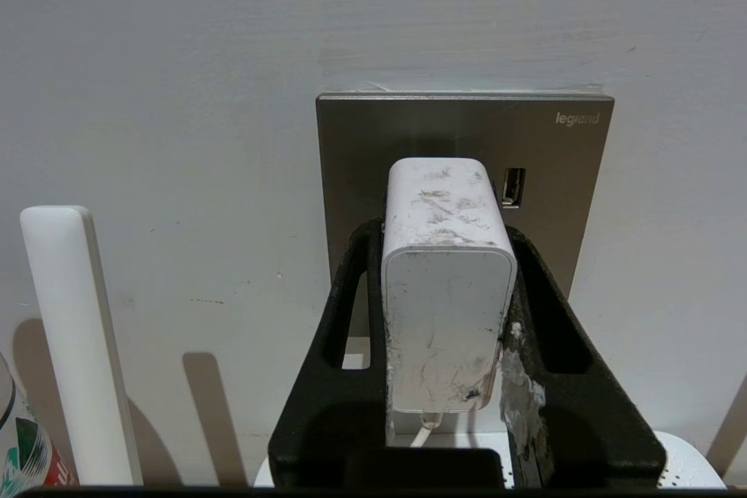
Question: Along the camera axes (x right, y up, z forward), how far is the white adapter from the camera in each direction? Give signed values in centimetres.
Answer: [1.0, -0.5, 9.8]

Question: Relative to the camera, where is the grey wall socket? Axes are x right, y up, z forward; units are centimetres.
Answer: [1.9, 3.7, 13.6]

